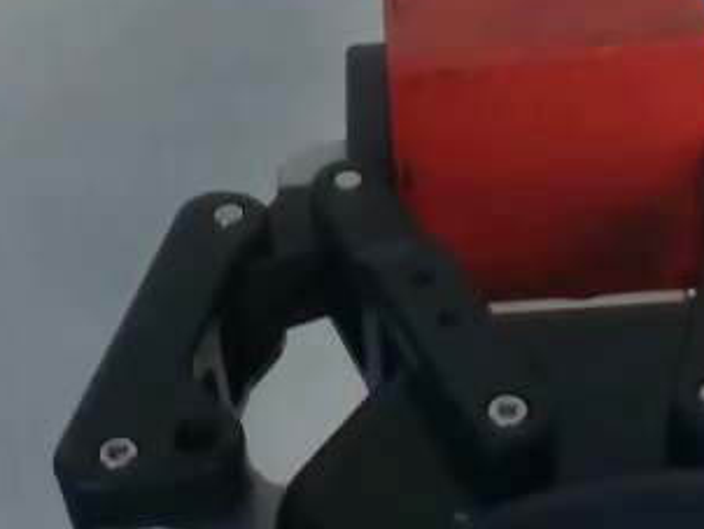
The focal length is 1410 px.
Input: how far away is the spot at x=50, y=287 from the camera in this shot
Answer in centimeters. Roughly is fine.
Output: 44 centimeters
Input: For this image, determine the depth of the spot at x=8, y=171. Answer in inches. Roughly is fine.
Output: 16 inches
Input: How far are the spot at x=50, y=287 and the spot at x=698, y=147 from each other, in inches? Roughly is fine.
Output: 11 inches
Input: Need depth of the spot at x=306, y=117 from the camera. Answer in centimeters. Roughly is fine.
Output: 41 centimeters
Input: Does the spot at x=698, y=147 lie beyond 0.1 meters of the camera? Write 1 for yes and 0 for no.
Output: 1
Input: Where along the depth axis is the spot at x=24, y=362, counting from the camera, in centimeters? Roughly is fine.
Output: 46 centimeters
